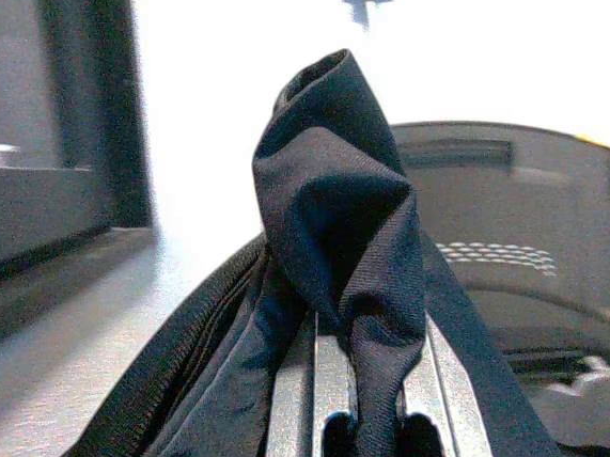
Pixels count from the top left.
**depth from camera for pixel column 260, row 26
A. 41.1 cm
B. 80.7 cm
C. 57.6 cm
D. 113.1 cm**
C

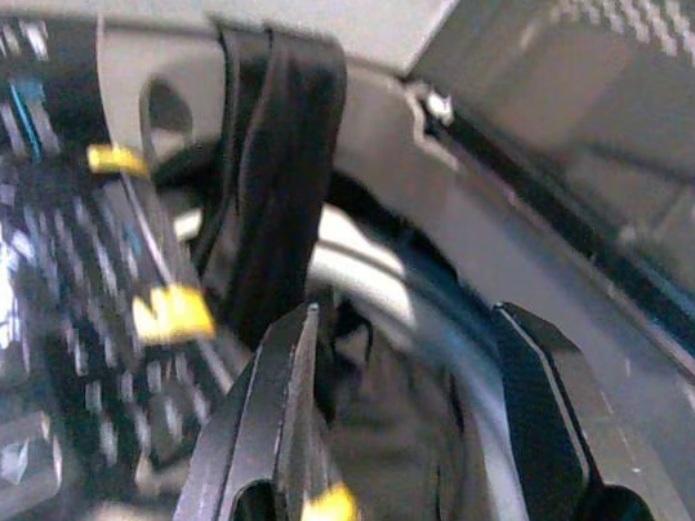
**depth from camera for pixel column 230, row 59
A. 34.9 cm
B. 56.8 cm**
A

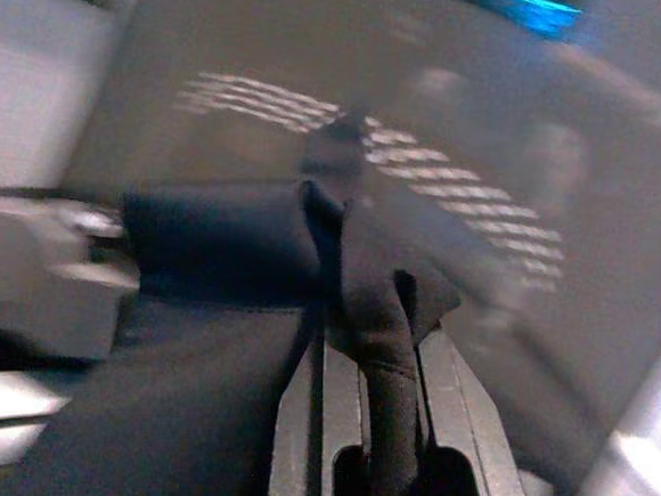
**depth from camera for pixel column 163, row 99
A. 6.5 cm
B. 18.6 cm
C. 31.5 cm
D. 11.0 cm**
C

